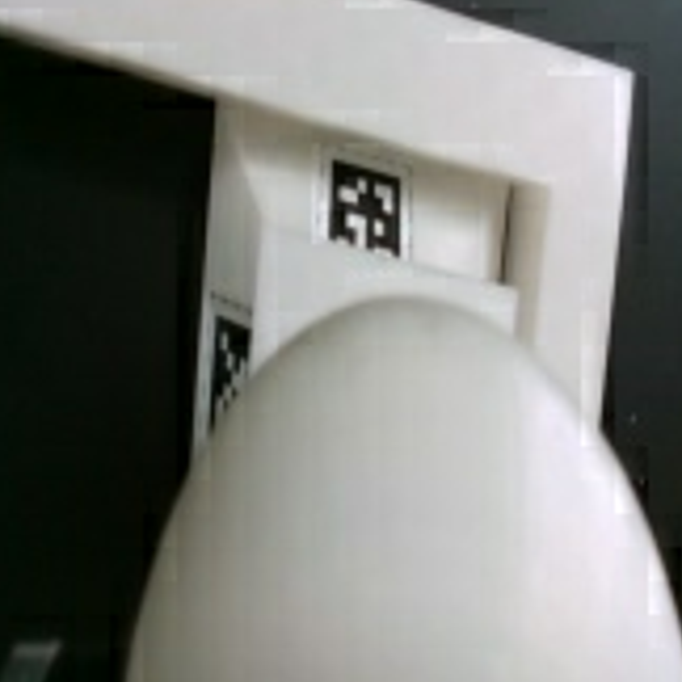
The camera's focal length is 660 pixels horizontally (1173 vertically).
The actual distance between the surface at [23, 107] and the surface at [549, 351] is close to 15.1 cm.
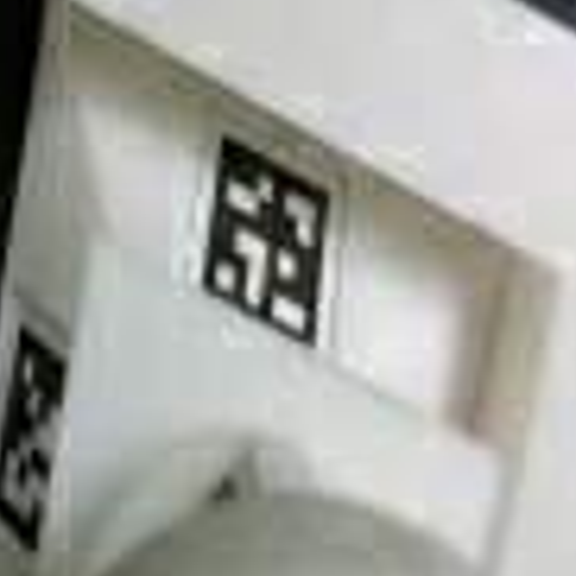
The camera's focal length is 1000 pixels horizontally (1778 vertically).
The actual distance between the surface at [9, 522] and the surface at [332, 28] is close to 7.5 cm.
